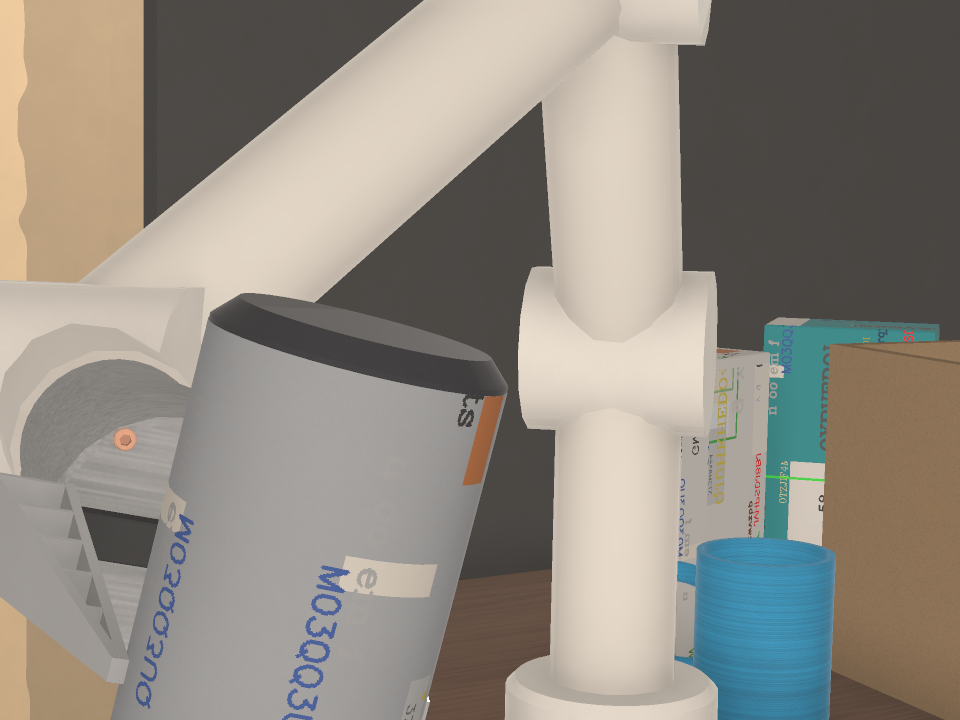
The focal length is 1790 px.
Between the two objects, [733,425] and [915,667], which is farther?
[733,425]

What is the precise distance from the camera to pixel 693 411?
2.443 ft

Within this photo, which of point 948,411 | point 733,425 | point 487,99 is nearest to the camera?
point 487,99

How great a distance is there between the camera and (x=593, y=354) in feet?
2.436

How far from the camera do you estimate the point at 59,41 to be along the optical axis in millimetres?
3196

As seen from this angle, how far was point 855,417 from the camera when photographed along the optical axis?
2.989ft

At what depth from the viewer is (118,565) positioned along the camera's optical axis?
401mm

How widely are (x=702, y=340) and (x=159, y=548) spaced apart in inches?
17.98

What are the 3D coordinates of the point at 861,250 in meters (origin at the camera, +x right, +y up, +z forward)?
(0.272, 0.078, 1.277)

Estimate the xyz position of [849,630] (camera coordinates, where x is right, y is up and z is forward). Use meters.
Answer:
(0.190, -0.139, 0.921)

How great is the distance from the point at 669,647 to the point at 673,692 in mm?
19

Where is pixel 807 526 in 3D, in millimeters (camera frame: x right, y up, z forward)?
(201, -102, 1101)

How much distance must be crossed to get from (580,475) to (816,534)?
381mm

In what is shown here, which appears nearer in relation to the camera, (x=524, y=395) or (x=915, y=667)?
(x=524, y=395)

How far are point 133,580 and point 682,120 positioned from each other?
0.832 m

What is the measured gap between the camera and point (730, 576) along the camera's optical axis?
2.702 ft

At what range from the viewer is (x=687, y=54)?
117.7cm

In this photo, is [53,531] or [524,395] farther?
[524,395]

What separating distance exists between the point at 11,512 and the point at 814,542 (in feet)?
2.630

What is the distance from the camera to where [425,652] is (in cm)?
30.4

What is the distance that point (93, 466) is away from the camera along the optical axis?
1.296ft

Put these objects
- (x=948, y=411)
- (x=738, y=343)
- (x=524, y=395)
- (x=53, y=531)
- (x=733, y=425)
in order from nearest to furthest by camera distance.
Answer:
1. (x=53, y=531)
2. (x=524, y=395)
3. (x=948, y=411)
4. (x=733, y=425)
5. (x=738, y=343)

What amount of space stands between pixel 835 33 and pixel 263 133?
2.420ft
